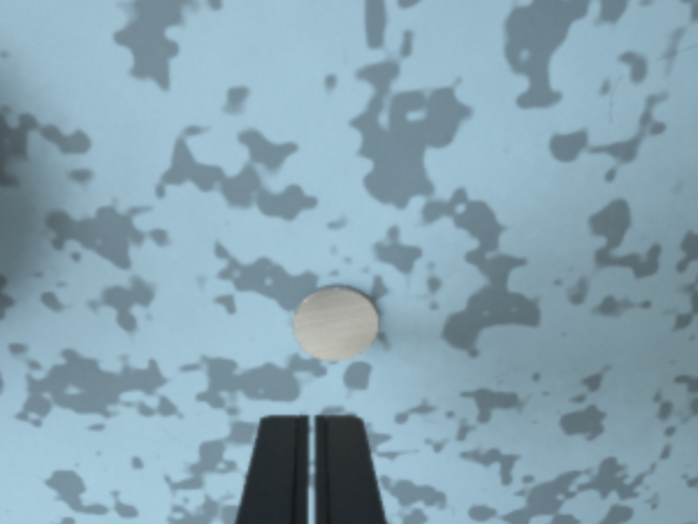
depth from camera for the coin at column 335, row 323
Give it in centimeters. 13 cm
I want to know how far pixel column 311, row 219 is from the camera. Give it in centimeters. 12 cm
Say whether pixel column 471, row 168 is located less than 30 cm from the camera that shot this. Yes
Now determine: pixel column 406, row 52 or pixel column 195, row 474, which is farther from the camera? Pixel column 195, row 474
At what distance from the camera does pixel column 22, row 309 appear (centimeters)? 13 cm
